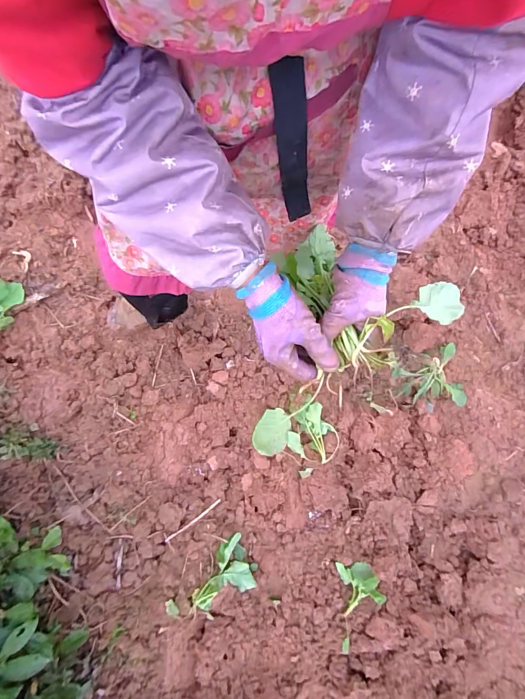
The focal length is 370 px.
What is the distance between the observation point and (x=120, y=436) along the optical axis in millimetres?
986

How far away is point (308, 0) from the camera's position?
0.689 ft

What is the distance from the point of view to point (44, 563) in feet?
2.367

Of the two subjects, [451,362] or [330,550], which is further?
[451,362]

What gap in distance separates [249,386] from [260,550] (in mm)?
430

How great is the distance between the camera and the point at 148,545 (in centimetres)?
92.4

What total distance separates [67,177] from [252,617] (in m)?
1.307

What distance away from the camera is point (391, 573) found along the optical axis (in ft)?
2.866

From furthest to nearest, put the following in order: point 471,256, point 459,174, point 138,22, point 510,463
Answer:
point 471,256, point 510,463, point 459,174, point 138,22

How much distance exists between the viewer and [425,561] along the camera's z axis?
0.957 meters

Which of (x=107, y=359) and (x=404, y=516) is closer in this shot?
(x=404, y=516)

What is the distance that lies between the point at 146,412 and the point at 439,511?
82.6 cm

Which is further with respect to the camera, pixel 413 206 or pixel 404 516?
pixel 404 516

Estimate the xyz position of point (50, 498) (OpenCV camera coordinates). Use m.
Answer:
(-0.539, 0.378, 0.940)

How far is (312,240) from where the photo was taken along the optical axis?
0.560 m

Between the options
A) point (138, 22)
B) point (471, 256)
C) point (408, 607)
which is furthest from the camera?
point (471, 256)

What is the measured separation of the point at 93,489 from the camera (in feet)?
3.056

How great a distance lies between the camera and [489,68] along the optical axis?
28.3 centimetres

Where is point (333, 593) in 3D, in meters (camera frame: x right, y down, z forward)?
(0.179, 0.611, 0.925)

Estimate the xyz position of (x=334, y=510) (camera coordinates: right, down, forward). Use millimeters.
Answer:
(194, 434, 993)

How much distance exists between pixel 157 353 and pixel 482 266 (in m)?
1.016

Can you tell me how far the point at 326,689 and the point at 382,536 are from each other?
40.5 centimetres

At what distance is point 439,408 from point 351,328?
794mm
